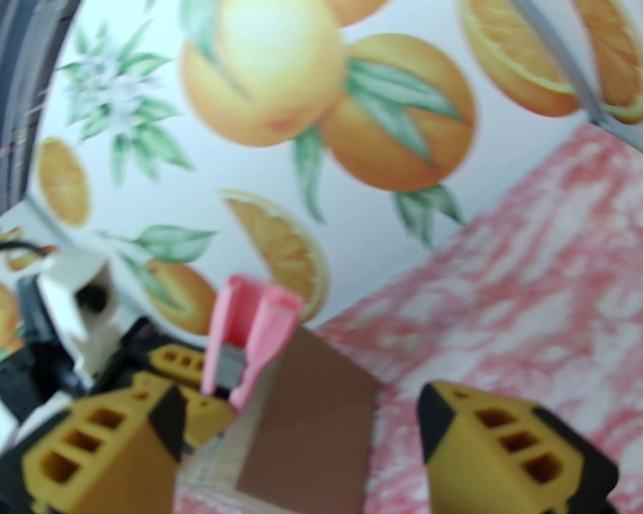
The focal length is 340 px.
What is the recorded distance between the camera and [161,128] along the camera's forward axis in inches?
23.90

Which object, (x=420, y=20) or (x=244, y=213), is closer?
(x=420, y=20)

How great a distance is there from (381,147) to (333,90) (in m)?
0.123

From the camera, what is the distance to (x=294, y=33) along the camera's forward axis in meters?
0.457

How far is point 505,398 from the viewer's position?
0.068 metres

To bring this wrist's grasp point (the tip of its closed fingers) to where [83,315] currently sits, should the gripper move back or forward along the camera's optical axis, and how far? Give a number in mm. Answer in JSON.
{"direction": "forward", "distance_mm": 61}

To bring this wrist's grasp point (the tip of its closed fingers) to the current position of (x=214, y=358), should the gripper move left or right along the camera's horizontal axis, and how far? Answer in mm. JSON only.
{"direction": "left", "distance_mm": 44}

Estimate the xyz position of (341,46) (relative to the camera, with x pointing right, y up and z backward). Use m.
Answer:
(0.063, 0.305, -0.454)

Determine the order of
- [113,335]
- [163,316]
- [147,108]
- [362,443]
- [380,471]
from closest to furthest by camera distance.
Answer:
[113,335], [380,471], [362,443], [147,108], [163,316]

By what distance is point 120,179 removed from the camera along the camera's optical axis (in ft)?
2.312

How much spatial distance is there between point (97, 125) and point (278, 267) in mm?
548

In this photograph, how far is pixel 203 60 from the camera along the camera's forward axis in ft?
1.685

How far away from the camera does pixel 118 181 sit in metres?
0.709

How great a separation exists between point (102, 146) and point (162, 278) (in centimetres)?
38.5

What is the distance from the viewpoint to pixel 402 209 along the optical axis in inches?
22.73

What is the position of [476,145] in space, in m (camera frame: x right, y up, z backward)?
(0.290, 0.159, -0.480)

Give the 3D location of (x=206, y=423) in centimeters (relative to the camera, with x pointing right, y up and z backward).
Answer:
(-5.4, -10.3, -16.1)

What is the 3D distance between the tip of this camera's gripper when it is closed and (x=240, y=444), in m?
0.230

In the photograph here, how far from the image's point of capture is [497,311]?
346 millimetres

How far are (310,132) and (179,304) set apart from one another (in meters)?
0.614

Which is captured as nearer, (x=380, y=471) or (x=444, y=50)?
(x=380, y=471)

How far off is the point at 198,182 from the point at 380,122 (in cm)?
37.7

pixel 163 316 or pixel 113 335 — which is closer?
pixel 113 335

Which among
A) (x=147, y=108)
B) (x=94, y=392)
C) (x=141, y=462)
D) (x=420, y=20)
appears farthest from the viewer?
(x=147, y=108)

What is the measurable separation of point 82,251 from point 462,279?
0.463m

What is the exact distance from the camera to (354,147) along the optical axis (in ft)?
1.776

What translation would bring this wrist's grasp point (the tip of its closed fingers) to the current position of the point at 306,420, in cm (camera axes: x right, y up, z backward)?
(0.3, -13.9, -22.3)
